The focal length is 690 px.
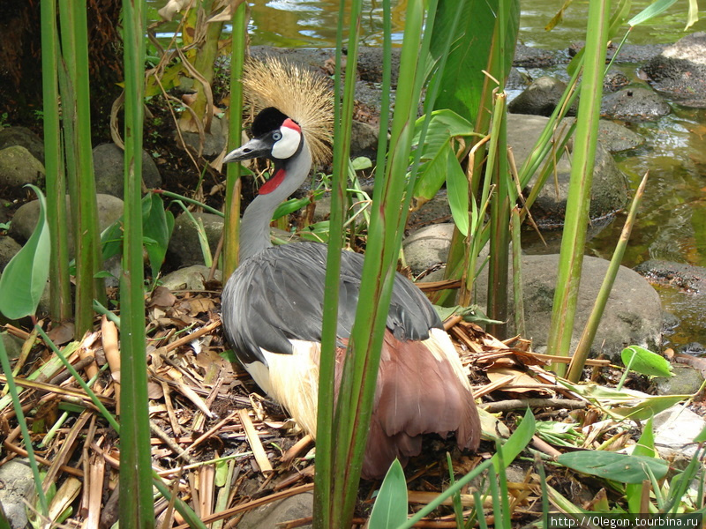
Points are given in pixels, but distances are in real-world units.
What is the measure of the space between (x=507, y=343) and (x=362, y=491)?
34.5 inches

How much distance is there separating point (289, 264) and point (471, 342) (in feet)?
2.36

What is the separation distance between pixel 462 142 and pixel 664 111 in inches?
214

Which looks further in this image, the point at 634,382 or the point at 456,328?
the point at 634,382

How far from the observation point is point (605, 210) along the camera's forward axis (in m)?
5.09

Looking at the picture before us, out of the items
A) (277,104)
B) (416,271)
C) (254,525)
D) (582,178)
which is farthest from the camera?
(416,271)

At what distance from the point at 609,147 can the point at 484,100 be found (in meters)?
4.08

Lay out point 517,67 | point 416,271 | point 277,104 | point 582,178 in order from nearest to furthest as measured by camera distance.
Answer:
point 582,178 < point 277,104 < point 416,271 < point 517,67

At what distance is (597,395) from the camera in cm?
216

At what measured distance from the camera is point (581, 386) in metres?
2.18

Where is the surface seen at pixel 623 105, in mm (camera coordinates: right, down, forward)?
(2750, -1619, 7059)

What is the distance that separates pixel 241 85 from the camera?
2.37m

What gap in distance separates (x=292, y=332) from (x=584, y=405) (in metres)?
0.93

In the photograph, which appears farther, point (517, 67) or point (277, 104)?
point (517, 67)

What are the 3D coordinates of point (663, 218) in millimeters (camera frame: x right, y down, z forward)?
(2267, -339, 5074)

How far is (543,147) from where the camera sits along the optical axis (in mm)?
2365

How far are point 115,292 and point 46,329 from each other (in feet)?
1.57

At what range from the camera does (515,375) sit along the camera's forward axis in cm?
226

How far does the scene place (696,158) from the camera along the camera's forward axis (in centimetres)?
597

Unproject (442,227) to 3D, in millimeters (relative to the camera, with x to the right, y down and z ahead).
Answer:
(517, -216, 4004)

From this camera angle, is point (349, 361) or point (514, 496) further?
point (514, 496)

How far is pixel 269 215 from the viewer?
2.92 m

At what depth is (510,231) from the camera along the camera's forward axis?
257cm
